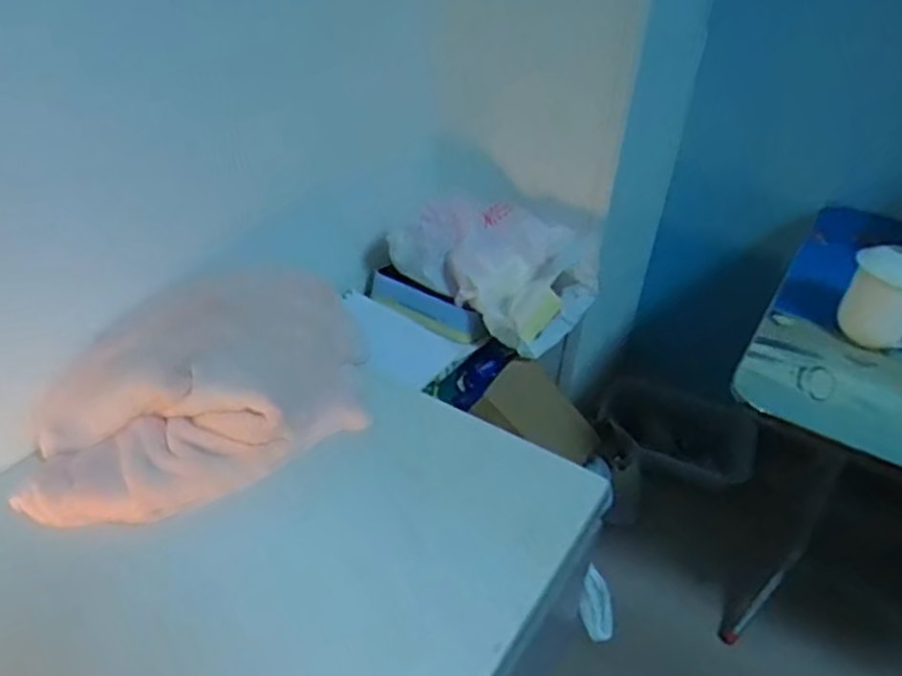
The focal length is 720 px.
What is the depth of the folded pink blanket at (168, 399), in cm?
72.5
